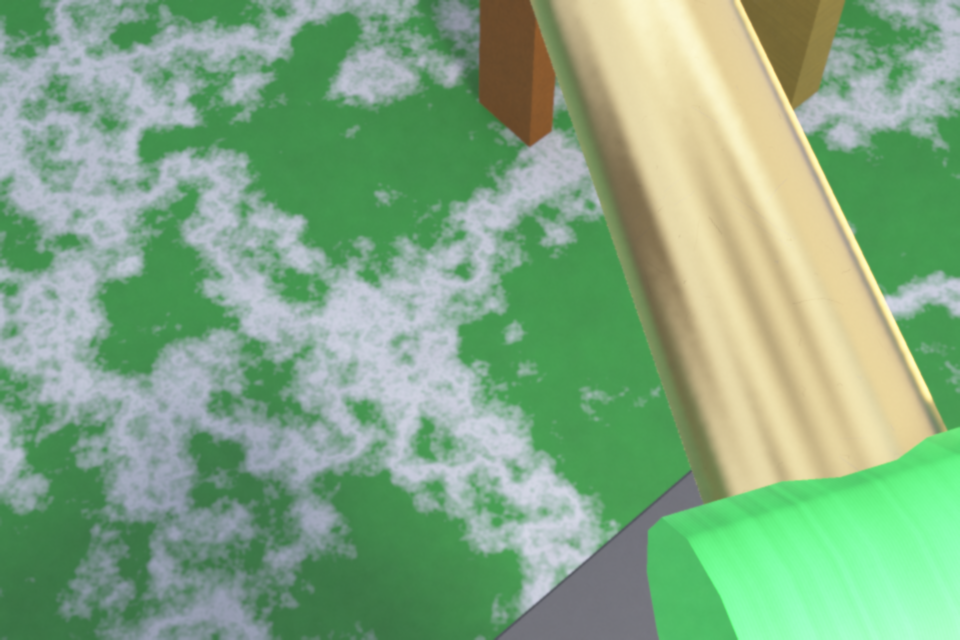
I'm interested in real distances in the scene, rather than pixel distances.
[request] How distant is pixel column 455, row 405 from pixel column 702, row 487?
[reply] Roughly 1.56 m.
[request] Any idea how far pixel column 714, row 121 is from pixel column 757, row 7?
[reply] Roughly 1.70 m.
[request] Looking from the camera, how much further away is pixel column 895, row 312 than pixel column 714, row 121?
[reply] Roughly 1.58 m.
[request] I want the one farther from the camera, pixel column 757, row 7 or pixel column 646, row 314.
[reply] Pixel column 757, row 7.
